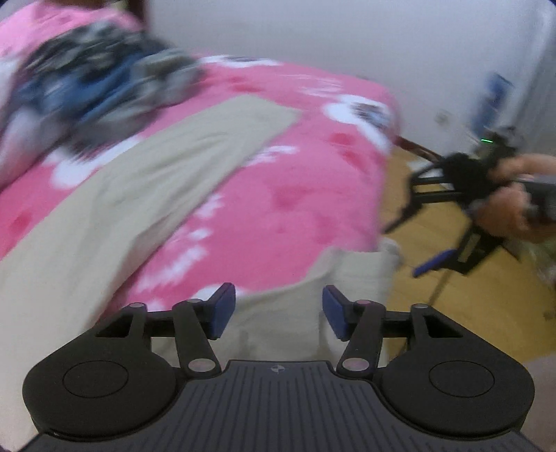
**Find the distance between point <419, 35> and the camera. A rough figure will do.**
In this image, the depth of point <419, 35> is roughly 89 cm.

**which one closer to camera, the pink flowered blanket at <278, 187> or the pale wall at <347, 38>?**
Of the pink flowered blanket at <278, 187> and the pale wall at <347, 38>, the lower depth value goes to the pink flowered blanket.

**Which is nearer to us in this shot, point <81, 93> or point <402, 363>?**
Comparing point <81, 93> with point <402, 363>, the nearer to the camera is point <402, 363>.

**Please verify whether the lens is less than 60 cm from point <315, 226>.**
yes

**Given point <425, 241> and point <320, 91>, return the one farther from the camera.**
Of point <425, 241> and point <320, 91>, the one with the larger depth is point <425, 241>.

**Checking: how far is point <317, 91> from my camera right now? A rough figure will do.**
From where the picture was taken, point <317, 91> is about 60 cm away.

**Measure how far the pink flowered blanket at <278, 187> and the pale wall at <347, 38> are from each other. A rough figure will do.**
The distance separating the pink flowered blanket at <278, 187> and the pale wall at <347, 38> is roughly 127 cm.

